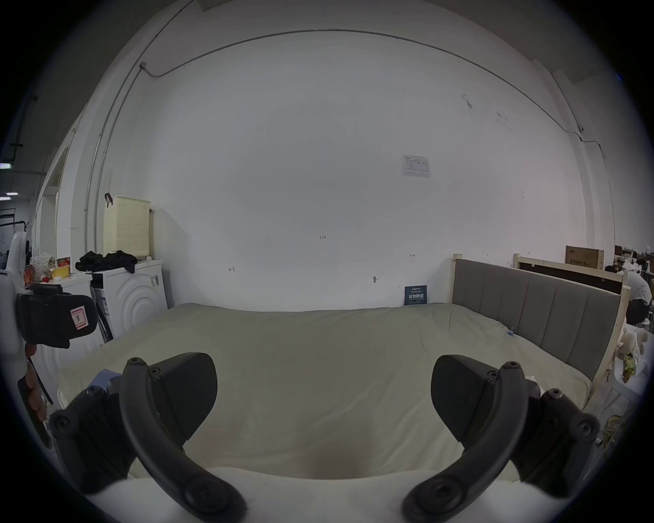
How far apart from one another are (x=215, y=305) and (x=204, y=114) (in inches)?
62.88

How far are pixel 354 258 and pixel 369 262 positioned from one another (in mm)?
104

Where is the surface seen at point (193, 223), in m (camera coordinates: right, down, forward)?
(-0.996, -0.289, 1.206)

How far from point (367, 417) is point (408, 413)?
0.360ft

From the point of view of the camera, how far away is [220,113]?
3.647 ft

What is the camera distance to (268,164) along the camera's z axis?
1173mm

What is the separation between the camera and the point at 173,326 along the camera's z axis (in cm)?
80.6

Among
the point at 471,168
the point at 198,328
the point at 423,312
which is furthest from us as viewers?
the point at 471,168

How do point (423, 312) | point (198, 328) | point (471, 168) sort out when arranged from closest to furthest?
point (198, 328) < point (423, 312) < point (471, 168)

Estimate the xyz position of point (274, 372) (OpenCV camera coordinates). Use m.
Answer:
(-0.177, 0.374, 0.572)

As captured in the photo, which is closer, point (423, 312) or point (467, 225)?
point (423, 312)

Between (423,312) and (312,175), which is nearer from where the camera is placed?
(423,312)

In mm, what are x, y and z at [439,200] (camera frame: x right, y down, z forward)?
(812, -443, 1201)

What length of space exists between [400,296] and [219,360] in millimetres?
1135

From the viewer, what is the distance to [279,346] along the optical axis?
2.455 ft

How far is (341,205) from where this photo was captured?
1.206m

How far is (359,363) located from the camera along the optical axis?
62.7cm

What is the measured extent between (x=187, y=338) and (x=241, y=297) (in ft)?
1.829

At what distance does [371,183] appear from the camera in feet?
3.913

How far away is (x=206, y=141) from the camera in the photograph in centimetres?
114.0

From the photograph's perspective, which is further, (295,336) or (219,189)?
(219,189)

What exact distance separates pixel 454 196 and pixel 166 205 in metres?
2.279

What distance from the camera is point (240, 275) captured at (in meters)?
1.244
